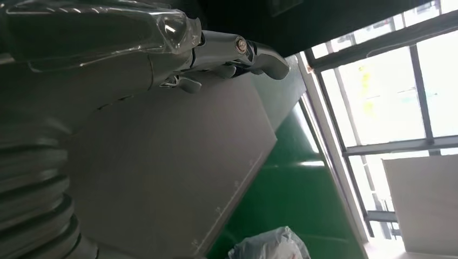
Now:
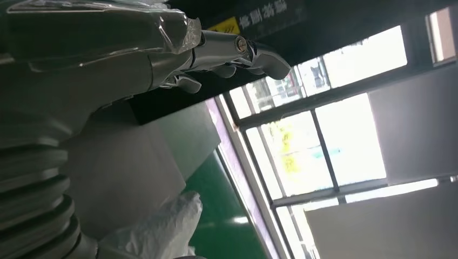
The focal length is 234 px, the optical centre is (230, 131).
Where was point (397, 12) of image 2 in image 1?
out of view
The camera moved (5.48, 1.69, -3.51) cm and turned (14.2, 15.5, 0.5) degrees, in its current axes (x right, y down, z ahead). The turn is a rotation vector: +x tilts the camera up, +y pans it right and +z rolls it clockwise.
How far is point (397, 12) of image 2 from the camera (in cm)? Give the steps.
Match in image 1: out of view, so can't triangulate
Estimated depth ≈ 24.3 cm
